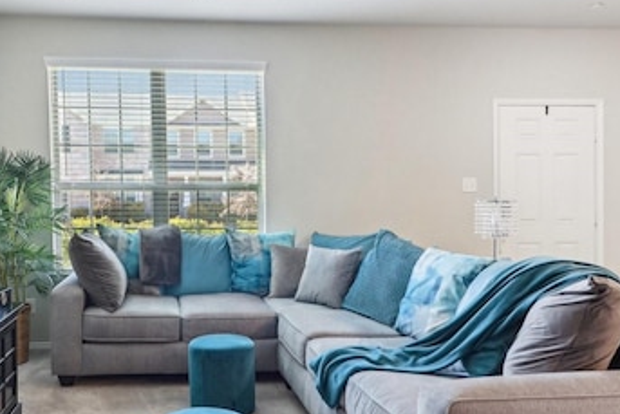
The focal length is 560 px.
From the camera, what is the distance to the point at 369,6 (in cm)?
447

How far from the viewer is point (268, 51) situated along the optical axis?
4.78 meters

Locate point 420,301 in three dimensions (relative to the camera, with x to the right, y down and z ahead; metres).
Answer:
(0.55, 0.49, 3.02)

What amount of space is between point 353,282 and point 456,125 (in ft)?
7.04

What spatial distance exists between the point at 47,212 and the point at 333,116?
252 cm

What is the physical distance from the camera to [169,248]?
4051 mm

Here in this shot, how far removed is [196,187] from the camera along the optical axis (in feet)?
15.3

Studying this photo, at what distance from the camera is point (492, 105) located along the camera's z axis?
17.4ft

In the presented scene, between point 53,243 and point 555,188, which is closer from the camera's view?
point 53,243

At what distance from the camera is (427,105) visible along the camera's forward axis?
5154mm

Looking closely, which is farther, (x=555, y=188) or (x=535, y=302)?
(x=555, y=188)

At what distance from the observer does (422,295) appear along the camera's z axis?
3.03 metres

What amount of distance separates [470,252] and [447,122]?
1.17 m

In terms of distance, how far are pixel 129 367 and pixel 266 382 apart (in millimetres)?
906

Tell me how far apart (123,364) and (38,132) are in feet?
6.79

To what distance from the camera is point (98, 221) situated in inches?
176

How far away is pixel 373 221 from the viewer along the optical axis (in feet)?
16.5

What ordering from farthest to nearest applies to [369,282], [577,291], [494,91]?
[494,91], [369,282], [577,291]

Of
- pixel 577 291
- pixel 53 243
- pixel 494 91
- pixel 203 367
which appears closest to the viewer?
pixel 577 291

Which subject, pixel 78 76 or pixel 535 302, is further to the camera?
pixel 78 76

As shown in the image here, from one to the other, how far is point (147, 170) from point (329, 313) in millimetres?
2052

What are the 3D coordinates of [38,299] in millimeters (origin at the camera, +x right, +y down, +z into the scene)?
(-2202, 751, 4225)

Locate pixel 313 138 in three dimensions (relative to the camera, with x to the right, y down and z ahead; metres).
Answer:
(0.01, -0.59, 4.90)
